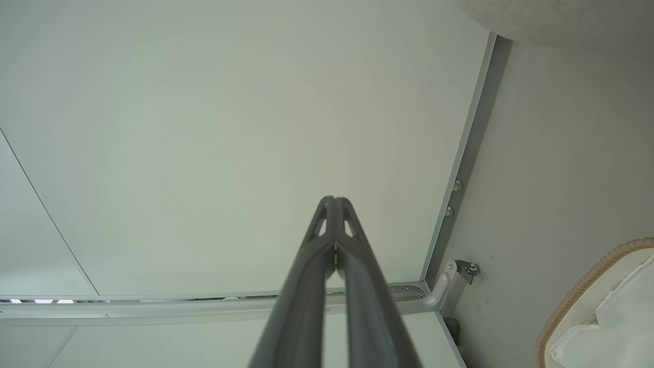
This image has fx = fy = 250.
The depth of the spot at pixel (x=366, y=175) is 72 centimetres.
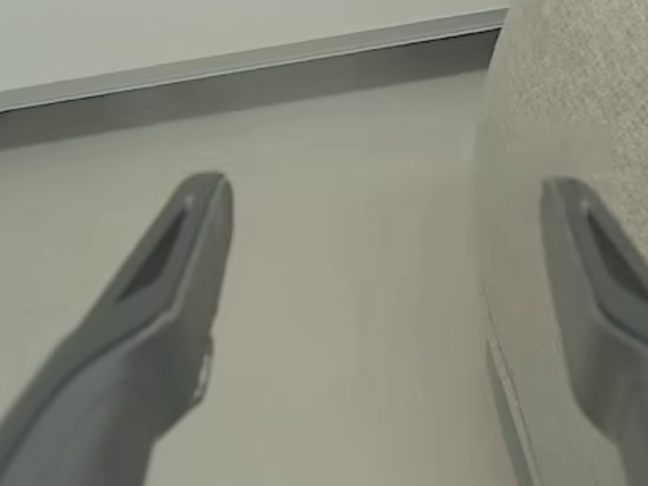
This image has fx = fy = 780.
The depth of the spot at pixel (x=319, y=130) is 68 centimetres.
